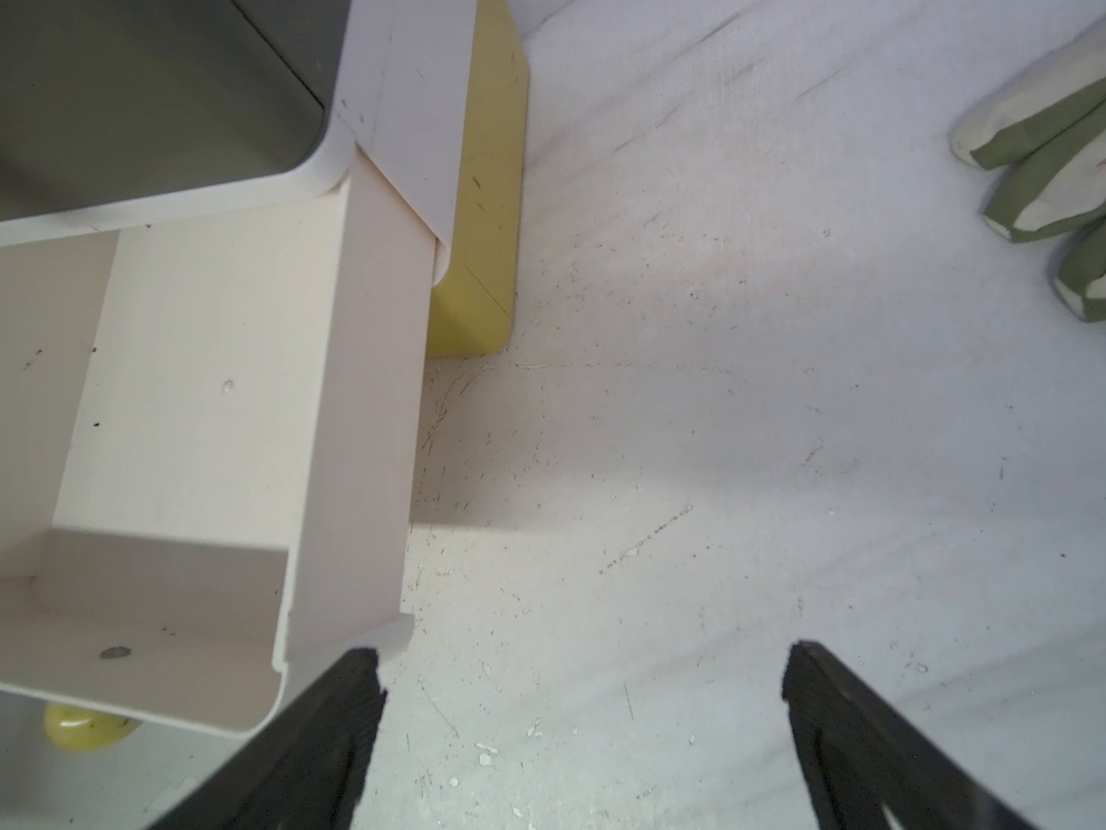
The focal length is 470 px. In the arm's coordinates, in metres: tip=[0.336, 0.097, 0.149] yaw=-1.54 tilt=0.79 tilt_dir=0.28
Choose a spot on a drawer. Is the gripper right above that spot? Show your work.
Drawer: at (209, 403)
Where the gripper would land: (649, 607)
Gap right in the picture: about -0.185 m
Gap up in the picture: about 0.081 m
Picture right, in the arm's axes = (cos(yaw), sin(yaw)) = (cos(-1.54), sin(-1.54)) = (0.031, -1.000)
Picture up, in the arm's axes = (-sin(yaw), cos(yaw)) = (1.000, 0.031)
Move = gap right * picture right + gap up * picture up = -0.185 * (0.031, -1.000) + 0.081 * (1.000, 0.031) = (0.075, 0.188) m
New position = tip + move = (0.336, 0.097) + (0.075, 0.188) = (0.411, 0.285) m
Distance to move = sqrt(0.075^2 + 0.188^2) = 0.202 m
Lined up (within 0.02 m)? 0.202 >= 0.02, so no
